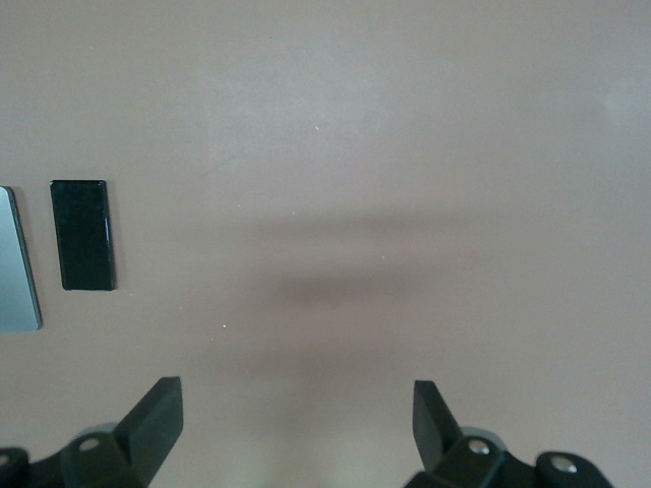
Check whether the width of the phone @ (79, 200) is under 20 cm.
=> yes
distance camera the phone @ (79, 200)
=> 54.0 cm
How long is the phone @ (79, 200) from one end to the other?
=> 15.7 cm
